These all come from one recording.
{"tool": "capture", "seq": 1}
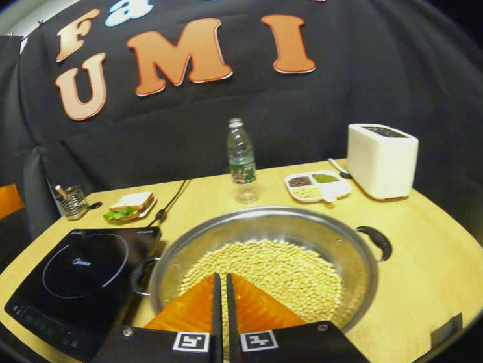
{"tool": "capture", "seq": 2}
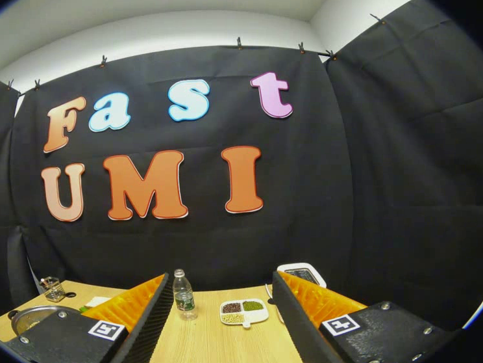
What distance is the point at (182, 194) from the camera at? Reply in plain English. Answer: Estimated at 79.6 cm.
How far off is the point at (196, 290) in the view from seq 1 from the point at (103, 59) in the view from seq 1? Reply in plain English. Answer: Looks like 90.8 cm.
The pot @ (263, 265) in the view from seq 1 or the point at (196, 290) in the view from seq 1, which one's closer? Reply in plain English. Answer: The point at (196, 290) in the view from seq 1 is nearer.
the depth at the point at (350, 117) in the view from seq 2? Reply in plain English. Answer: Roughly 92.7 cm from the viewpoint.
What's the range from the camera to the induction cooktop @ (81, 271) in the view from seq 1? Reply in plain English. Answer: Around 23.5 cm.
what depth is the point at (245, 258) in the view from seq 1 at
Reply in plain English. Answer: I'd say 29.7 cm.
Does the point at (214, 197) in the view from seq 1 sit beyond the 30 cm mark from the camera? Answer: yes
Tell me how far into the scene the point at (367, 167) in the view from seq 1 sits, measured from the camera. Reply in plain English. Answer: About 40.3 cm.
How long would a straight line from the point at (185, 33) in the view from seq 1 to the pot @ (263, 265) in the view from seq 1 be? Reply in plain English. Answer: The distance is about 80.7 cm.
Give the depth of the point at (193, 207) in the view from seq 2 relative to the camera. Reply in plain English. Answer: The camera is 79.9 cm from the point at (193, 207) in the view from seq 2.
